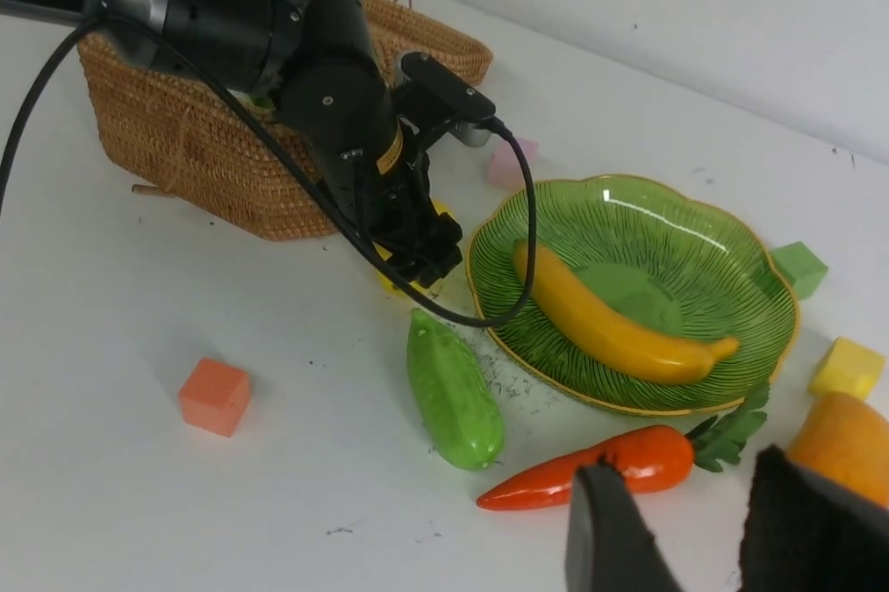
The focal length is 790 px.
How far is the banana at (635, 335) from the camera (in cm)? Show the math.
True size: about 13.8 cm
Edge pixels: (533, 285), (710, 371)
Size in pixels = sqrt((710 - 533)^2 + (371 - 285)^2) = 197 px
Distance from the camera = focal length * true size / size in pixels = 790 * 13.8 / 197 = 55.3 cm
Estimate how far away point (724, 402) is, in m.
0.558
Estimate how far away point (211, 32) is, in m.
0.382
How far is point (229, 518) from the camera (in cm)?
52.2
